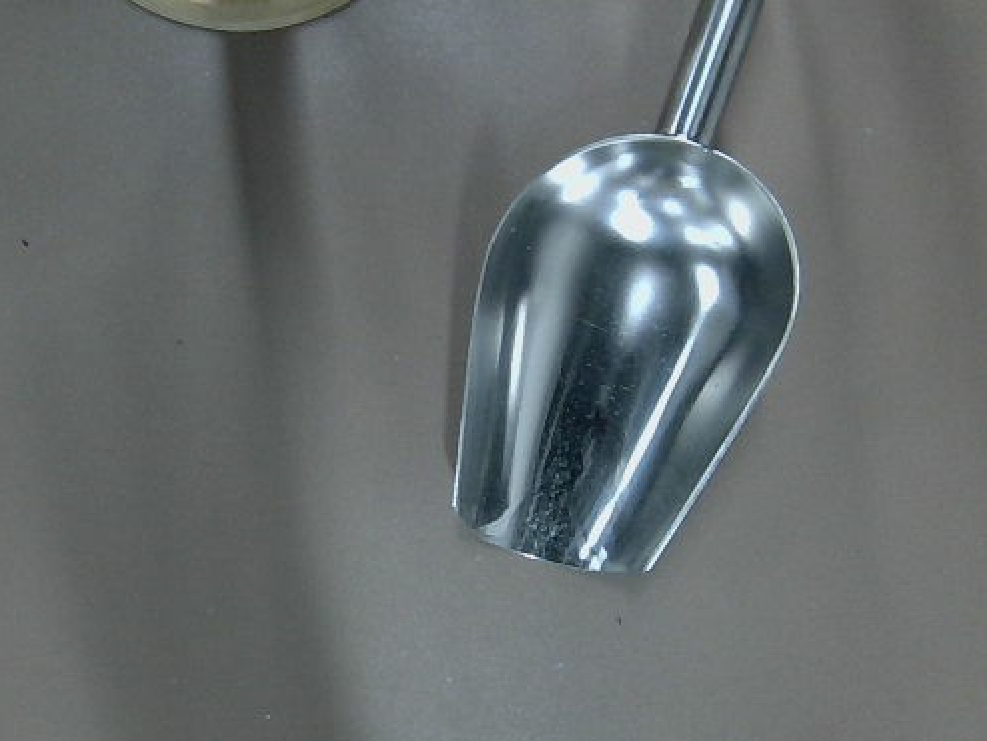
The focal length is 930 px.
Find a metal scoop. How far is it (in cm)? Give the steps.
Pixel: (641, 285)
Edges: (523, 190), (795, 268)
Apparent size = √((795 - 523)² + (268 - 190)²) = 283 px
Actual size ≈ 8.7 cm
Depth = focal length × actual size / apparent size = 930 × 8.7 / 283 = 28.6 cm
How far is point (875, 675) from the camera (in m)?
0.330
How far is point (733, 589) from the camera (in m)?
0.330
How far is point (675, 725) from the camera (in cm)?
33.2
